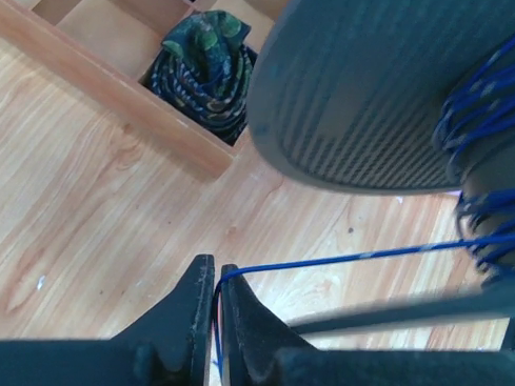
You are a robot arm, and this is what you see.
In an upside-down mirrored copy of this picture, flipped only top to bottom, which half holds the dark perforated spool at (392,22): left or right?

right

After exchanging the two side halves of this picture, would the left half contain the dark perforated spool at (392,22)?

yes

